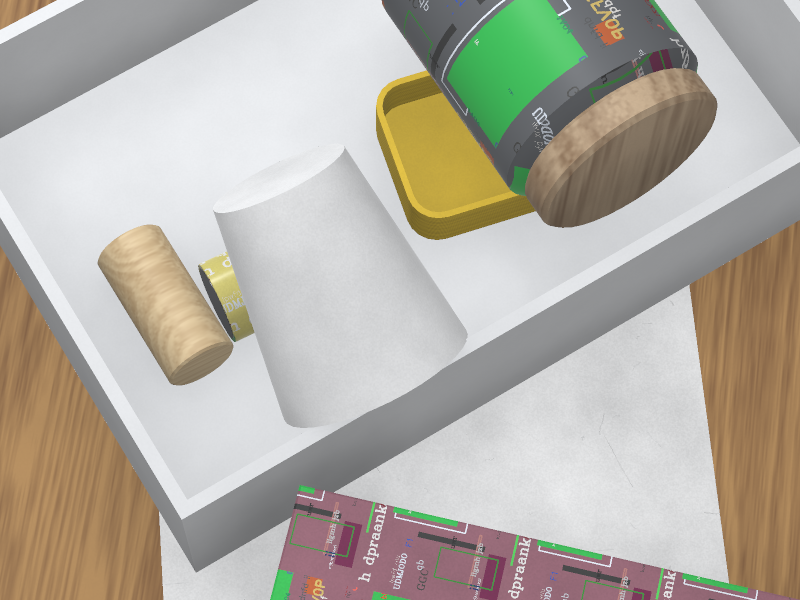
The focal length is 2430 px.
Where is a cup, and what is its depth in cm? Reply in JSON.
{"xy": [333, 289], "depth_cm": 84.0}
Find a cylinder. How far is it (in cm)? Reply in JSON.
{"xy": [165, 304], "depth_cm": 92.1}
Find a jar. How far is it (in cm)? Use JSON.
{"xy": [566, 94], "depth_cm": 87.1}
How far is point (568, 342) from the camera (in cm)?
93.3
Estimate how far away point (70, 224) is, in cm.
96.3
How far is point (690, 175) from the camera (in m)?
0.97
